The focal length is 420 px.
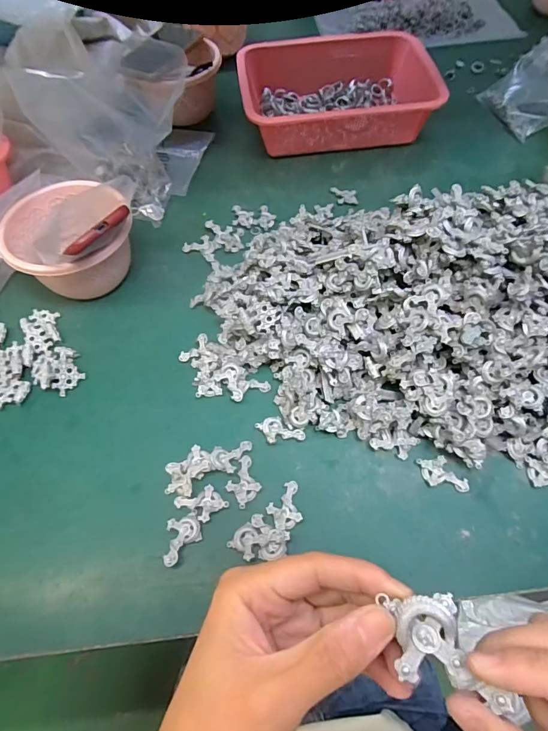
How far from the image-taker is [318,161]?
70.2cm

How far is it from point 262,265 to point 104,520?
1.069 feet

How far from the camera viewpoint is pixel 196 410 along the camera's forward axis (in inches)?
18.26

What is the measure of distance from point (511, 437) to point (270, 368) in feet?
0.852

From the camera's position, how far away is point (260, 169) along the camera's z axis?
0.685 m

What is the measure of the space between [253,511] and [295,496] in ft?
0.142

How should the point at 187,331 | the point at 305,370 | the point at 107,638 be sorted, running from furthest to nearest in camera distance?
the point at 187,331 → the point at 305,370 → the point at 107,638

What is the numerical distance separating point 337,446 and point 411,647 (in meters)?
0.282

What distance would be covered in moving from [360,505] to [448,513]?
0.271 ft

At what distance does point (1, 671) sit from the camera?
936mm

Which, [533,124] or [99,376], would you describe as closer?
[99,376]

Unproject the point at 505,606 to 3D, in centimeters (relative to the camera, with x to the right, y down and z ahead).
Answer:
(38.1, 39.7, 69.6)

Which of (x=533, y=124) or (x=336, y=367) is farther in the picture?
(x=533, y=124)

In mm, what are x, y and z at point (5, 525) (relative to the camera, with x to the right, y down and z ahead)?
(-259, 154, 407)

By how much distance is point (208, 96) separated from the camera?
71.3cm

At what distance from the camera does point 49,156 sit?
645mm

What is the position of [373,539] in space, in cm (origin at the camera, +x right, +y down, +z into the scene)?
(9.2, 16.1, 39.0)

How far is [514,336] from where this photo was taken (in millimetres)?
402

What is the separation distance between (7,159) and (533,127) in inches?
32.88

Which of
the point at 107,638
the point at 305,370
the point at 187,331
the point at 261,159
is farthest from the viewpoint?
the point at 261,159

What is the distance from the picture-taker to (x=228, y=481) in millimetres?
419

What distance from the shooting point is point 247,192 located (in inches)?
25.71

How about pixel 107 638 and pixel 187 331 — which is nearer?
pixel 107 638
